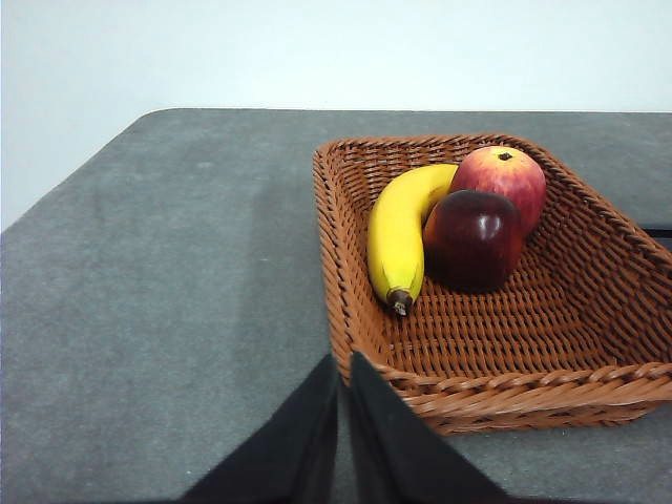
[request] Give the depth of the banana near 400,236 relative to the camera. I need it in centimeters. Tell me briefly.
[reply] Looks like 31.8 centimeters.
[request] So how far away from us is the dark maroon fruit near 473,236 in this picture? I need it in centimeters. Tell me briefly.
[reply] The dark maroon fruit near 473,236 sits about 30.4 centimeters away.
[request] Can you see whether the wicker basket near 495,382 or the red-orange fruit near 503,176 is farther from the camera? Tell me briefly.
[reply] I think the red-orange fruit.
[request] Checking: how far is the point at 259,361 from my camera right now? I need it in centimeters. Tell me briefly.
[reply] Around 29.2 centimeters.
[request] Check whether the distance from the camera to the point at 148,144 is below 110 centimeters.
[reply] Yes.
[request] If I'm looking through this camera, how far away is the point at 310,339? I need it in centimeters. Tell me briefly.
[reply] Close to 30.8 centimeters.
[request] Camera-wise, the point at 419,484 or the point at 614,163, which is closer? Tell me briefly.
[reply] the point at 419,484
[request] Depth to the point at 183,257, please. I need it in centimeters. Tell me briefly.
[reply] Close to 38.7 centimeters.
